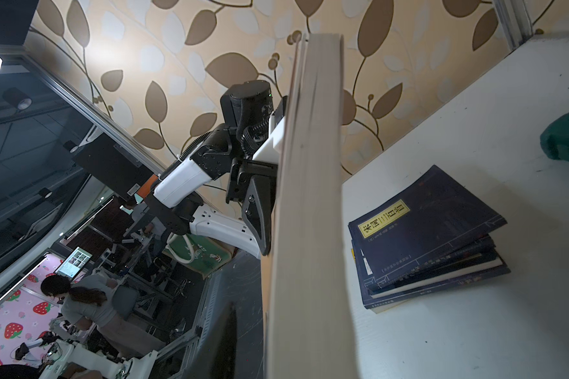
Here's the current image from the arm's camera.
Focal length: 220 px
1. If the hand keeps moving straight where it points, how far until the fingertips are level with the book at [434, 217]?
230 millimeters
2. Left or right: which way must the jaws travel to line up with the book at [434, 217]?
right
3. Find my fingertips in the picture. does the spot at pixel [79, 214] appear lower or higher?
higher
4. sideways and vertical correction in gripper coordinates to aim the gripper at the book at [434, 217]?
right 268 millimeters; down 102 millimeters
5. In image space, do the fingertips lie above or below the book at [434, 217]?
below
